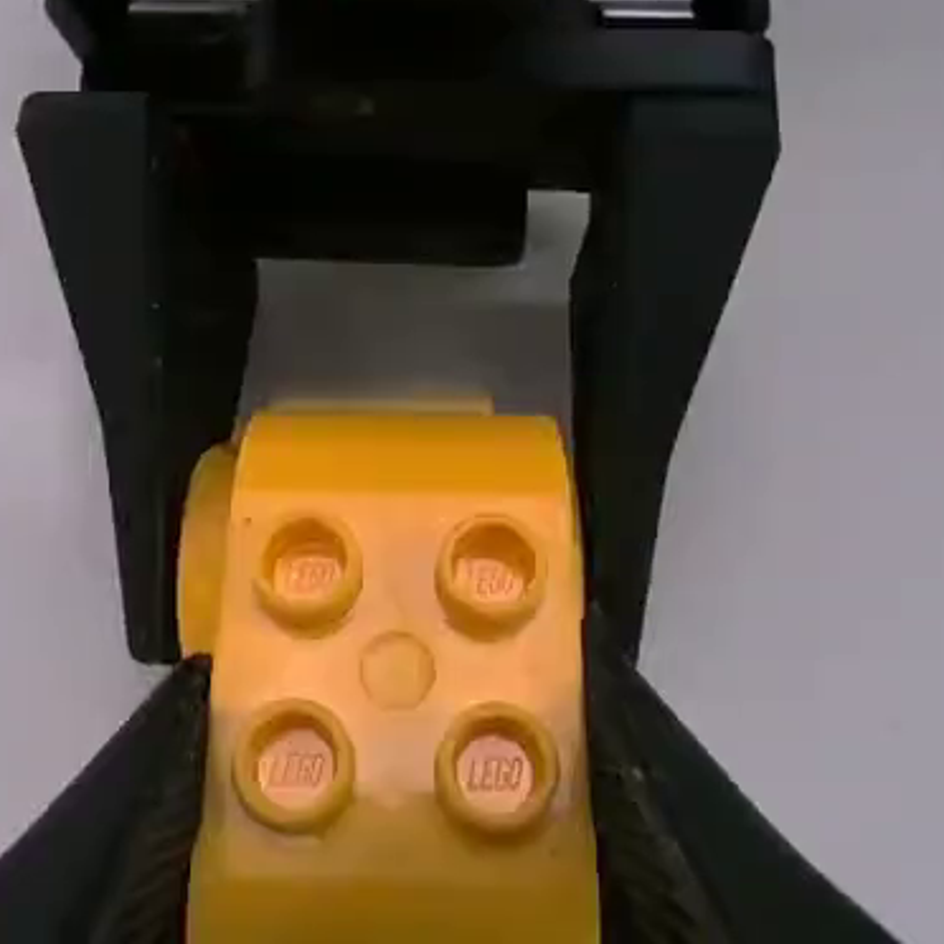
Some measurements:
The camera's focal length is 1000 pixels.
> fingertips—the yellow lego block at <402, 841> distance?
about 1.8 cm
